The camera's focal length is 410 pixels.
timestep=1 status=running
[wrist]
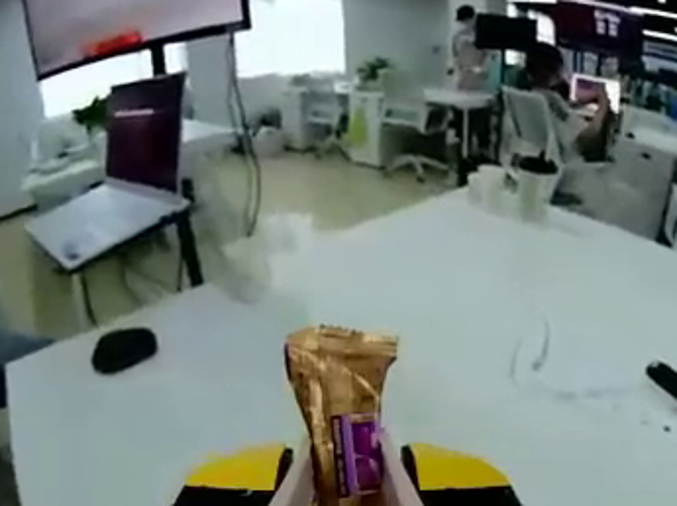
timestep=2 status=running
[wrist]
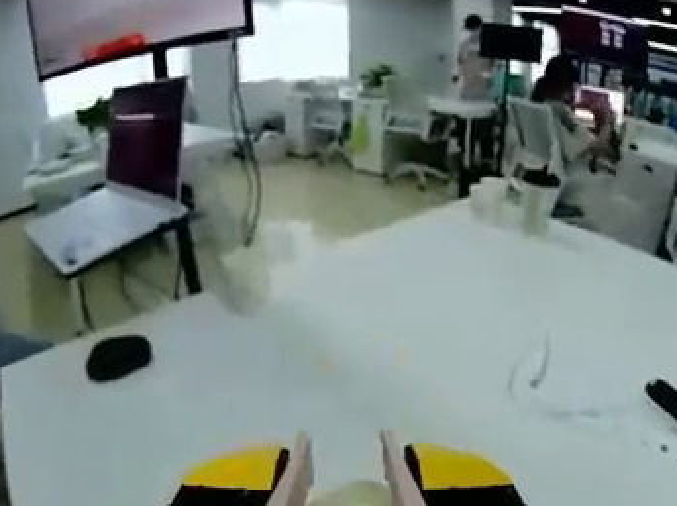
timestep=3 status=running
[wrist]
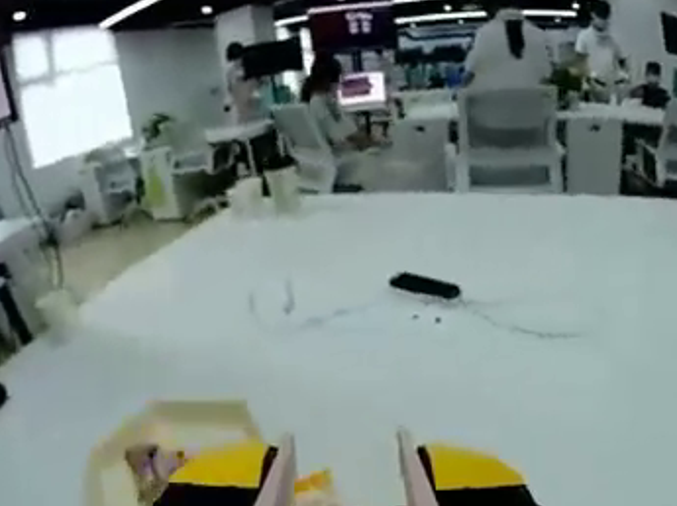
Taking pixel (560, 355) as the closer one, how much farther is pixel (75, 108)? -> The depth gap between pixel (560, 355) and the farther pixel (75, 108) is 376.5 cm.
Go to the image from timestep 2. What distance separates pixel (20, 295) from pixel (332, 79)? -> In the real scene, pixel (20, 295) and pixel (332, 79) are separated by 418.5 cm, point to point.
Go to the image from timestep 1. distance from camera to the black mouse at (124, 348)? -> Seen from the camera, the black mouse at (124, 348) lies at a depth of 50.5 cm.
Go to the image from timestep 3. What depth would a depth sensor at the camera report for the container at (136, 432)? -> The container at (136, 432) appears at a camera distance of 39.6 cm.
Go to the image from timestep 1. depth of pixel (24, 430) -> The camera is separated from pixel (24, 430) by 37.3 cm.
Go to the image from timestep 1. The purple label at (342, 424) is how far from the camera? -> The purple label at (342, 424) lies at roughly 12.2 cm from the camera.
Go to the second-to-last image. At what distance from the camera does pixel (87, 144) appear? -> Pixel (87, 144) lies at roughly 201.8 cm from the camera.
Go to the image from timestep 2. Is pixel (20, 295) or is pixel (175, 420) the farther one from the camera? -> Of pixel (20, 295) and pixel (175, 420), the one with the larger depth is pixel (20, 295).
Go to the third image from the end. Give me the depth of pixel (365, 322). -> From where the picture was taken, pixel (365, 322) is about 58.0 cm away.
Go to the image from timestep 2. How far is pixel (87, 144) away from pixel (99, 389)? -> The actual distance between pixel (87, 144) and pixel (99, 389) is close to 208.4 cm.
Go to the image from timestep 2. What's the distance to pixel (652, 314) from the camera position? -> Seen from the camera, pixel (652, 314) lies at a depth of 57.2 cm.
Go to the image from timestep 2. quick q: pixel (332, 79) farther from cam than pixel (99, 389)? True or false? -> true
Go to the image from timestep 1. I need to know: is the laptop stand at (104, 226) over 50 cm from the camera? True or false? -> true
